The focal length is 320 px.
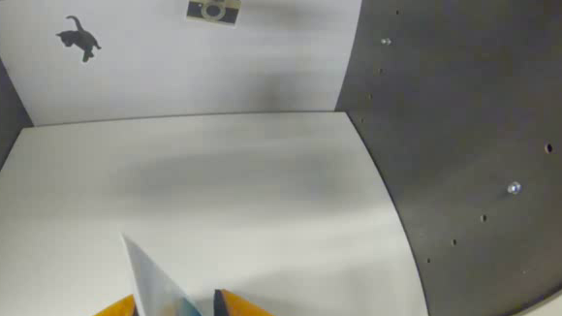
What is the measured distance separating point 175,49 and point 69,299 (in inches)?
10.15

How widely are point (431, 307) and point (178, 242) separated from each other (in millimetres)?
190

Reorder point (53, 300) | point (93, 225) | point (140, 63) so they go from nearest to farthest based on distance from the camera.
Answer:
point (53, 300), point (93, 225), point (140, 63)

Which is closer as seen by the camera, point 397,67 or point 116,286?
point 116,286

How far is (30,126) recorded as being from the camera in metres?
0.28

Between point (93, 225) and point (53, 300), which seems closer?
point (53, 300)

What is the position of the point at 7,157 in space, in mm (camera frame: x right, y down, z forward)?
(-262, -5, 225)

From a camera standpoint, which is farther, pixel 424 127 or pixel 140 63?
pixel 140 63

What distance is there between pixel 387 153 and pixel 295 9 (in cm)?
16.5

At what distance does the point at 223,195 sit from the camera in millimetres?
238

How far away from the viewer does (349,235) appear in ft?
0.75

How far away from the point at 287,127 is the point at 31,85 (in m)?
0.27

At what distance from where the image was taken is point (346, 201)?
25.2 centimetres

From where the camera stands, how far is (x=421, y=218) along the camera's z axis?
214 millimetres

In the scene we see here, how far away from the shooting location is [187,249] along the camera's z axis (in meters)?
0.20

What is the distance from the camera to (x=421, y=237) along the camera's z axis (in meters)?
0.21

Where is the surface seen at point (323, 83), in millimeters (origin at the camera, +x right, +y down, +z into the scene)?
(50, -91, 339)

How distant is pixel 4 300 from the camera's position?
12.9 centimetres

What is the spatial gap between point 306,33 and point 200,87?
0.13 meters

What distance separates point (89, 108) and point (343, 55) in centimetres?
27.8

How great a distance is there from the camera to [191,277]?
0.18 m

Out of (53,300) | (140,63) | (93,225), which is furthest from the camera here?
(140,63)

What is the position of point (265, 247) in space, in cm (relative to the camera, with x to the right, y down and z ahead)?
(-0.8, 6.9, 20.9)
